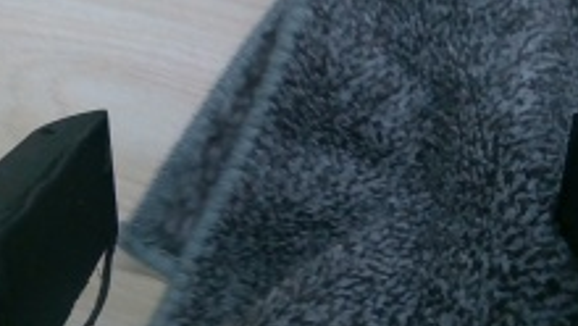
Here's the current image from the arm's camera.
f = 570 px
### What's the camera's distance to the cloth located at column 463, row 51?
11.9 cm

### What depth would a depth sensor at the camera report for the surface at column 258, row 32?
15.1 cm

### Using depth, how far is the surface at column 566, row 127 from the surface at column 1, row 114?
14.2 cm

